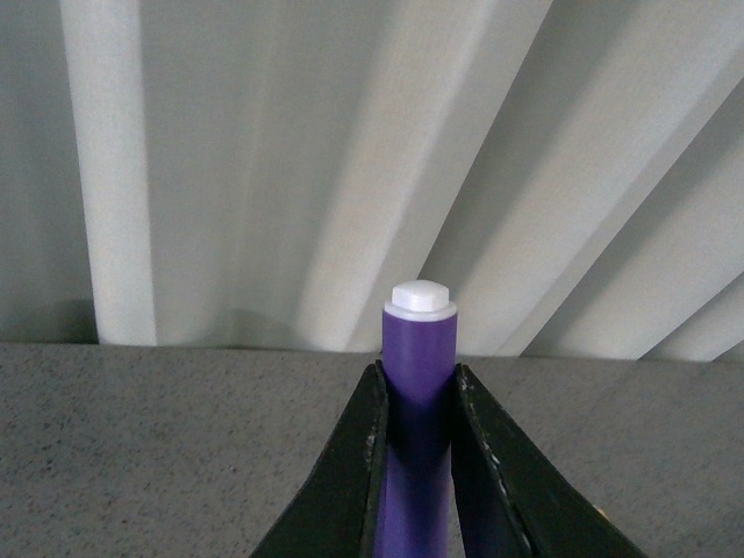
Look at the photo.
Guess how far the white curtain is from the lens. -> 26.1 cm
